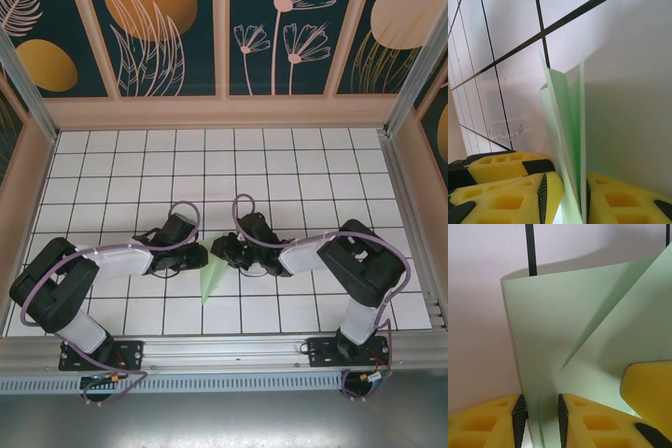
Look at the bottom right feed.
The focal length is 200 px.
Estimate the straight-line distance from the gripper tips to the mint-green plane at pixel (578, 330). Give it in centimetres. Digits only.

4.0

